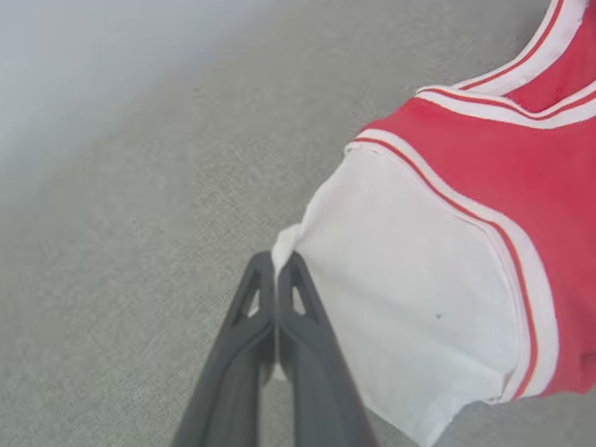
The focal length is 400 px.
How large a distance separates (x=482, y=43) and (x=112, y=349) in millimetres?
370

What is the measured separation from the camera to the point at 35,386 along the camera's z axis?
9.96 inches

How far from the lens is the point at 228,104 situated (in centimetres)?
34.3

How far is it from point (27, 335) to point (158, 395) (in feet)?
0.37

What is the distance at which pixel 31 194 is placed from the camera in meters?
0.34

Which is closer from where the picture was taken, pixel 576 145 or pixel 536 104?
pixel 576 145

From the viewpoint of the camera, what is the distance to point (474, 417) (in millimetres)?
217

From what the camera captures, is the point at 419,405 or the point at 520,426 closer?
the point at 419,405

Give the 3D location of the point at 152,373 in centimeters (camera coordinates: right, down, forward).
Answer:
(-9.2, 9.5, 24.5)

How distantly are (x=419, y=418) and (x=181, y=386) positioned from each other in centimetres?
14.8

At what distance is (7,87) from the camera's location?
1.362 feet

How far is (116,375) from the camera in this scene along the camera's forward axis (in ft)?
0.81

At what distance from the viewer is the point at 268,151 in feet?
1.01

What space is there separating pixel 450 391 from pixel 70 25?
48.2 centimetres

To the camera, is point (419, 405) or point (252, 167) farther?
point (252, 167)

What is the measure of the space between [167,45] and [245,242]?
1.129 feet

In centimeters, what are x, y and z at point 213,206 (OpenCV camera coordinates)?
(-6.3, -1.3, 29.4)

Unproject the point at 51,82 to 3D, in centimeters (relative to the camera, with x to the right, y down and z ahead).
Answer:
(-27.9, -16.0, 44.0)

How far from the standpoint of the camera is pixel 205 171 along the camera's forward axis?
0.31m

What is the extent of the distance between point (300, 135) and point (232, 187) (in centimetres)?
6.8

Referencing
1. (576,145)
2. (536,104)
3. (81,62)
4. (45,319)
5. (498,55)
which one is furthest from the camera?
(81,62)

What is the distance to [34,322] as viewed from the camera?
0.28m

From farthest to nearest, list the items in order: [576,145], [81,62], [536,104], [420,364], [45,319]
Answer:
1. [81,62]
2. [45,319]
3. [536,104]
4. [576,145]
5. [420,364]
